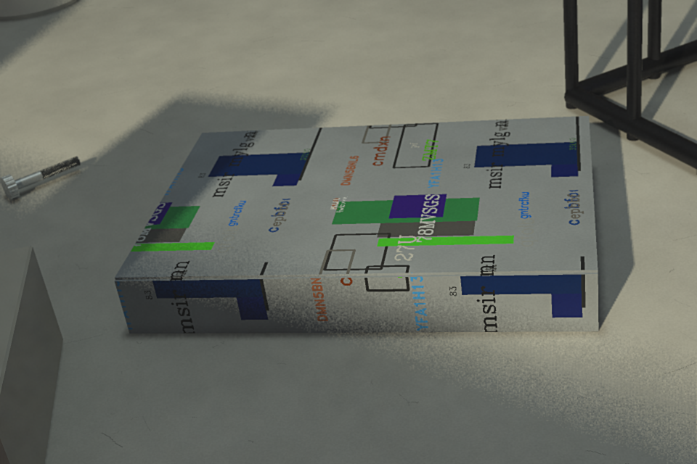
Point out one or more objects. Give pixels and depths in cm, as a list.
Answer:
- book [373, 232]: 40.5 cm

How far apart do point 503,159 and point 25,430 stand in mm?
214

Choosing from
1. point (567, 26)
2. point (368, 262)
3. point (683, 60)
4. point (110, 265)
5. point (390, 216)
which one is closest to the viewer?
point (368, 262)

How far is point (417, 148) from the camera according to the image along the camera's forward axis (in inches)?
18.06

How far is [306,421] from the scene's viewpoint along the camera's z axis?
1.170 ft

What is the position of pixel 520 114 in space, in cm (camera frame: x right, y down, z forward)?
(8.4, -5.8, 53.1)

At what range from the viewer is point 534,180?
422 millimetres

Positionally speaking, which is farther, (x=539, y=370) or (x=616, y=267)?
(x=616, y=267)

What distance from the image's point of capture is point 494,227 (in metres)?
0.397

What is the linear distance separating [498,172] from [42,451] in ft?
0.664

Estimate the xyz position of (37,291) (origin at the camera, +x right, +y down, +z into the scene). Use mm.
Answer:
(-111, 21, 387)

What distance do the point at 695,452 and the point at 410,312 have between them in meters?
0.110

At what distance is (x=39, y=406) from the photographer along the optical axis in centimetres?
36.1

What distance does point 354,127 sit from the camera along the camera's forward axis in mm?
484

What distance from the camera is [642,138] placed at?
1.581 feet

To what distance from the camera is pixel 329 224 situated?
0.414 meters

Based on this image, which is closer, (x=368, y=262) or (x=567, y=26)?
(x=368, y=262)

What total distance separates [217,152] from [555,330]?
0.179 meters
